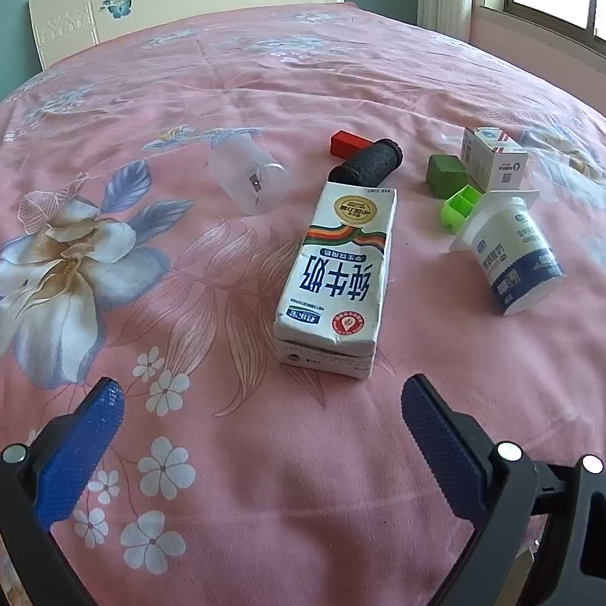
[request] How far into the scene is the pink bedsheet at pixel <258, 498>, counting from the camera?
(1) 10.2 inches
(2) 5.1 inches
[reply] 2
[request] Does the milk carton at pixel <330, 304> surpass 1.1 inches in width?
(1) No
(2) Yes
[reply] 2
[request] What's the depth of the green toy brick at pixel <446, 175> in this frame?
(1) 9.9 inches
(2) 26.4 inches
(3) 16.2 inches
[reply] 1
